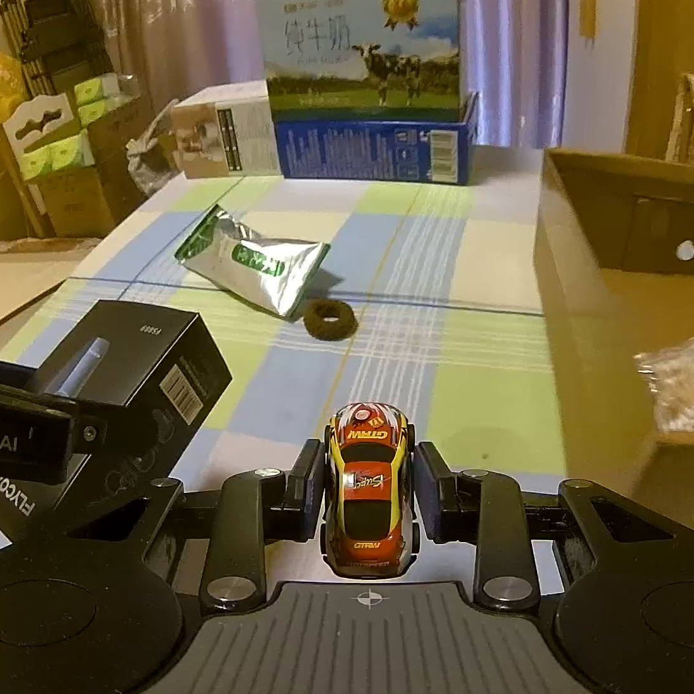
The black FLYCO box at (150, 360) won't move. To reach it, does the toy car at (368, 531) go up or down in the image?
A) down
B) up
B
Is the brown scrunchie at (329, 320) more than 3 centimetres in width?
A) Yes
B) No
A
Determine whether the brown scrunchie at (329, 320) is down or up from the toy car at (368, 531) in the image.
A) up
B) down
A
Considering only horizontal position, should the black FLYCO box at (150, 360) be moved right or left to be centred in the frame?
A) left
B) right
B
